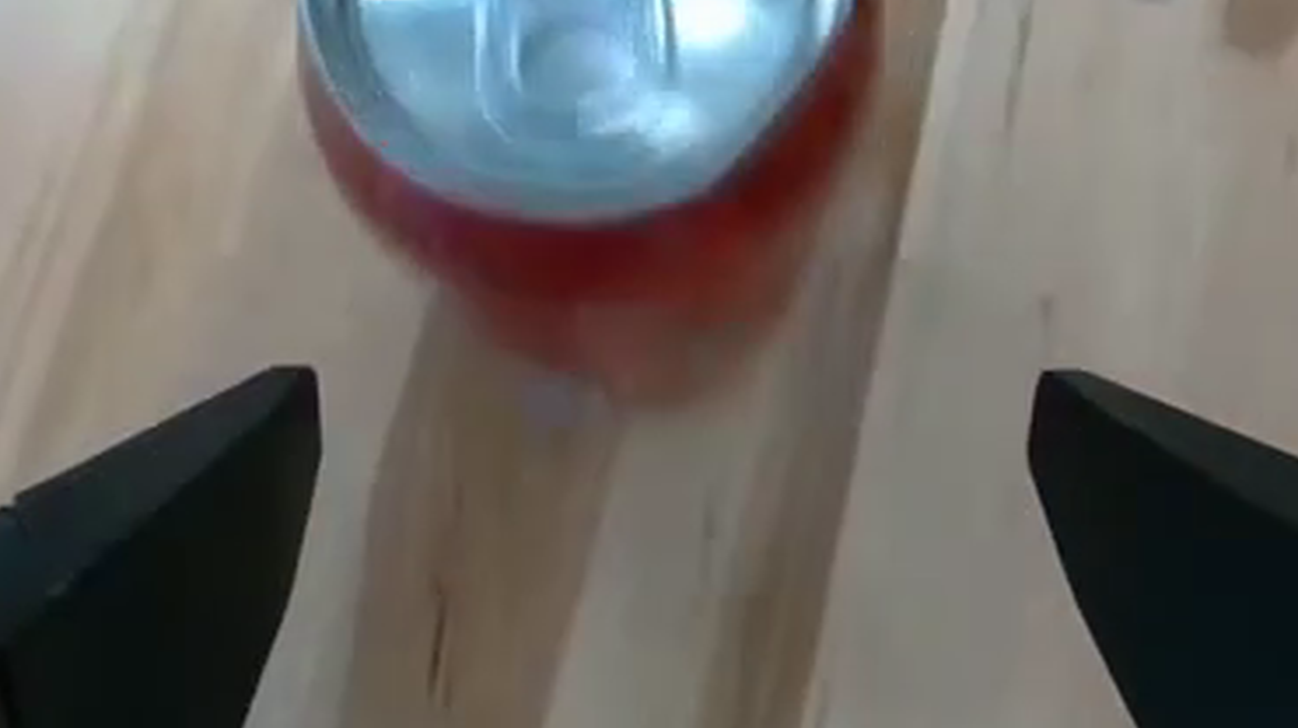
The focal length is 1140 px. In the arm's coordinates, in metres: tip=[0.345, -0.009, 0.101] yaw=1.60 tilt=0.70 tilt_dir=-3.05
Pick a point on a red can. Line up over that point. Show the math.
Red can: at (586, 43)
Going straight down, the gripper lands at: (674, 530)
Gap right in the picture ≈ -0.009 m
Gap up in the picture ≈ 0.034 m
Picture right, in the arm's axes = (cos(yaw), sin(yaw)) = (cos(1.60), sin(1.60)) = (-0.029, 1.000)
Picture up, in the arm's axes = (-sin(yaw), cos(yaw)) = (-1.000, -0.029)
Move = gap right × picture right + gap up × picture up = -0.009 × (-0.029, 1.000) + 0.034 × (-1.000, -0.029) = (-0.034, -0.010) m
Goal = tip + move = (0.345, -0.009) + (-0.034, -0.010) = (0.311, -0.019) m
Distance to move = √((-0.034)² + (-0.010)²) = 0.035 m
Lined up to begin with (within 0.02 m)? 0.035 ≥ 0.02, so no
